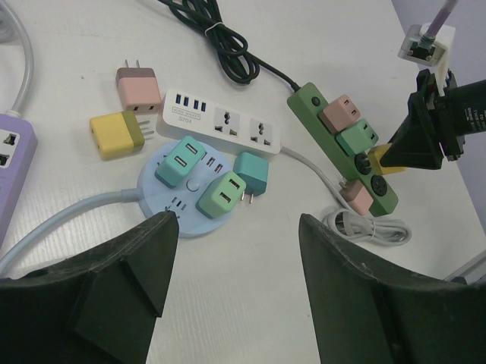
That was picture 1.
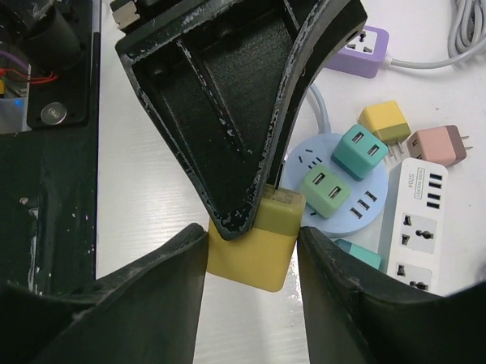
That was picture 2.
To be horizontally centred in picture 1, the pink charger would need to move right.
